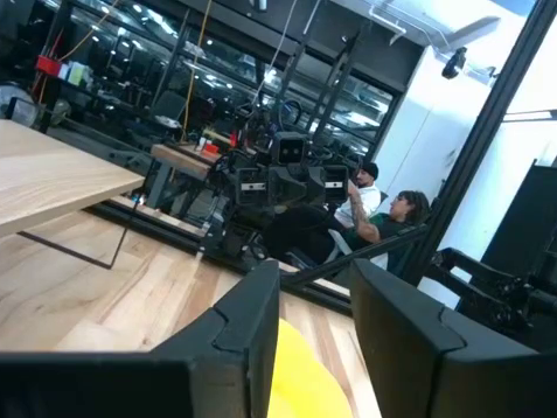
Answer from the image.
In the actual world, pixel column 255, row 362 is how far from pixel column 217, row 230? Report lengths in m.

About 0.789 m.

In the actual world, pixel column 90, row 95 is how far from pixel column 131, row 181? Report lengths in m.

About 3.934 m.

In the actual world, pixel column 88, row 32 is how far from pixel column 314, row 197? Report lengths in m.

About 4.133 m.

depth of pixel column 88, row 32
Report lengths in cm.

About 376.3 cm.

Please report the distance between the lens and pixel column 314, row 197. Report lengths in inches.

About 21.9 in.

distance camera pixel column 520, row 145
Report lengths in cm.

About 335.2 cm.

